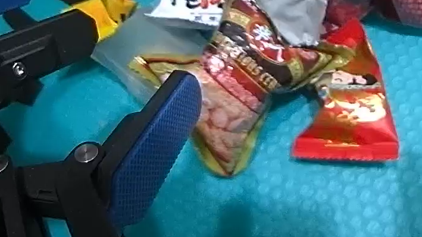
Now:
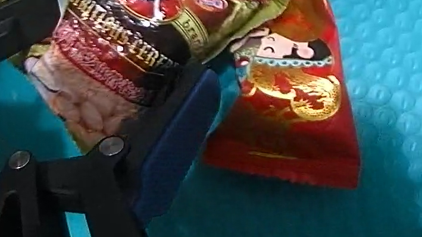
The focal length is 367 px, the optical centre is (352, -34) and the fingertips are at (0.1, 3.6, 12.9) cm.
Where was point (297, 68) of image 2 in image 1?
[358, 89]
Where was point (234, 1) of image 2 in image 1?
[320, 54]
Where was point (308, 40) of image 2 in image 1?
[361, 74]
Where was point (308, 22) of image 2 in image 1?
[360, 63]
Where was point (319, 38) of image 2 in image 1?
[369, 72]
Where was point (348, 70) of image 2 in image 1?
[387, 93]
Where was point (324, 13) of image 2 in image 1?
[371, 57]
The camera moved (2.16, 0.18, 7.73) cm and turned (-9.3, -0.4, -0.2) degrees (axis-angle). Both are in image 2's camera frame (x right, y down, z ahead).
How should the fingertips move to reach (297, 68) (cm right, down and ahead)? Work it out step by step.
Match in image 1: (358, 89)
Lens distortion: small
With the camera's turn undone = (358, 89) rotated by (9.3, 0.4, 0.2) degrees = (360, 26)
Parallax in x = 360 - 297 = 63 px
Pixels from centre = 360 - 352 = 8 px
Depth = (focal length * move right - pixels from centre * move ahead) / parallax = (367 * 2.16 - 8 * 7.73) / 63 = (792.72 - 61.84) / 63 = 730.88 / 63 = 11.6 cm
Right of the camera = (x - centre x) * depth / focal length = (297 - 352) * 11.6 / 367 = -1.7 cm
Down from the camera = (y - centre y) * depth / focal length = (68 - (-34)) * 11.6 / 367 = 3.2 cm
From the fingertips = (right, down, depth) - fingertips = (-1.7, 3.2, 11.6) - (0.1, 3.6, 12.9) = (-1.8, -0.4, -1.3) cm
Between the fingers? yes
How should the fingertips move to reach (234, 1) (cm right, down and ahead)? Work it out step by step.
Match in image 1: (320, 54)
Lens distortion: small
With the camera's turn undone = (320, 54) rotated by (9.3, 0.4, 0.2) degrees = (323, -7)
Parallax in x = 323 - 234 = 89 px
Pixels from centre = 323 - 352 = -29 px
Depth = (focal length * move right - pixels from centre * move ahead) / parallax = (367 * 2.16 - (-29) * 7.73) / 89 = (792.72 - (-224.17)) / 89 = 1016.89 / 89 = 11.4 cm
Right of the camera = (x - centre x) * depth / focal length = (234 - 352) * 11.4 / 367 = -3.7 cm
Down from the camera = (y - centre y) * depth / focal length = (1 - (-34)) * 11.4 / 367 = 1.1 cm
From the fingertips = (right, down, depth) - fingertips = (-3.7, 1.1, 11.4) - (0.1, 3.6, 12.9) = (-3.8, -2.5, -1.5) cm
Between the fingers? no
